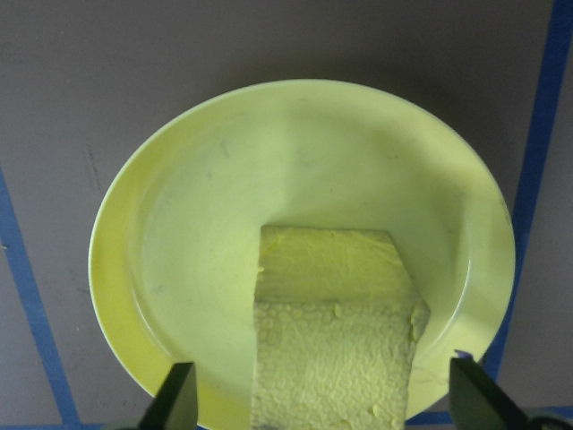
Q: What depth does the camera see the yellow block at? (Unit: millimetres) Reply in plain English.
A: The camera is 141 mm from the yellow block.
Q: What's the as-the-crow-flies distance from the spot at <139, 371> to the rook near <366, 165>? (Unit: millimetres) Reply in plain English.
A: I don't see a rook.
Q: Give the pixel coordinates of the yellow plate.
A: <224, 198>
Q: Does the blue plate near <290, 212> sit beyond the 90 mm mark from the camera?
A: I'd need a view that shows the blue plate, and this one doesn't.
